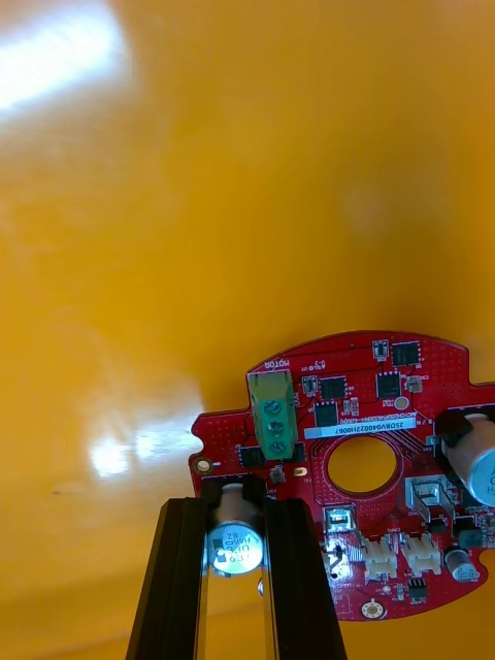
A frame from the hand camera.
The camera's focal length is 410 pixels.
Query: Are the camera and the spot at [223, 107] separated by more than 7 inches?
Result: no
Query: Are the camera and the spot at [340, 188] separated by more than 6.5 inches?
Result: no
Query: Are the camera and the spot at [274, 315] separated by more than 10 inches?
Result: no
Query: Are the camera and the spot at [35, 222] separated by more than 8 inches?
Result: no
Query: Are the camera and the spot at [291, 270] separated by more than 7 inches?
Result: no
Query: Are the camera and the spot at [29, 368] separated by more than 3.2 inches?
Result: yes
